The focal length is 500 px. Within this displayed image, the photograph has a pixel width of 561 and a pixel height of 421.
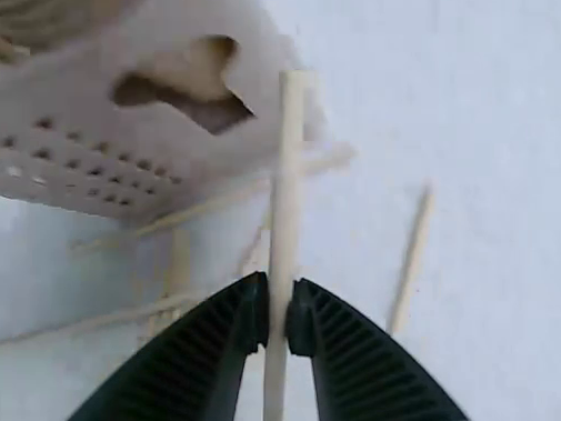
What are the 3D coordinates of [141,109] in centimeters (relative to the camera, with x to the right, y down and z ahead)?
(-5.1, -3.7, 18.9)

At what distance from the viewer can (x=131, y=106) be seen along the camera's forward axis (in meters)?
0.185

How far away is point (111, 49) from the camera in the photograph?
0.494 ft

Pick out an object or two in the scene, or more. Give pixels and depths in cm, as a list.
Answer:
- basket [109, 129]: 19.5 cm

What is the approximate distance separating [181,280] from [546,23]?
250 millimetres

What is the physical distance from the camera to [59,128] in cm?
18.1

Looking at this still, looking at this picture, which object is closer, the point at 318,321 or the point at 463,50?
the point at 318,321

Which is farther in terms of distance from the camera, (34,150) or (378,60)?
(378,60)

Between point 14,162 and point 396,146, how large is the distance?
0.190 m

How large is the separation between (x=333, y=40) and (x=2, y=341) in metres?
0.283

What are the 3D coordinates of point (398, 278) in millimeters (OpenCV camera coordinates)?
(64, 37, 270)

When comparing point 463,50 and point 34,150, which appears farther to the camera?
point 463,50

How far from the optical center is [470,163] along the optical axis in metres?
0.274

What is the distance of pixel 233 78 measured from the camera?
7.62 inches

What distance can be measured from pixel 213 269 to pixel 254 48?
0.492ft

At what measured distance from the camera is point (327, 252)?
28.2 cm

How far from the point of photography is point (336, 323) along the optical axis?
0.115 m

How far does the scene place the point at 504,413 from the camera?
0.246m
